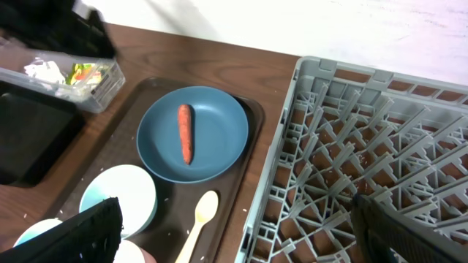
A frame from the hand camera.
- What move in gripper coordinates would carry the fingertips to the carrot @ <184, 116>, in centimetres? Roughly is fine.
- Left by 10 cm, then down by 10 cm, then forward by 37 cm
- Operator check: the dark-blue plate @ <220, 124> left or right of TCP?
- Left
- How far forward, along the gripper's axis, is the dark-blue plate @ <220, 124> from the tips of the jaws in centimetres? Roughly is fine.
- Roughly 37 cm
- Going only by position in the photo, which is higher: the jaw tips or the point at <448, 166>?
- The point at <448, 166>
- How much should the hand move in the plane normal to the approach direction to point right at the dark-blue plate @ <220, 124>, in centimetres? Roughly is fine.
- Left by 3 cm, then down by 12 cm
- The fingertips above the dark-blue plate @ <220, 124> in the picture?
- No
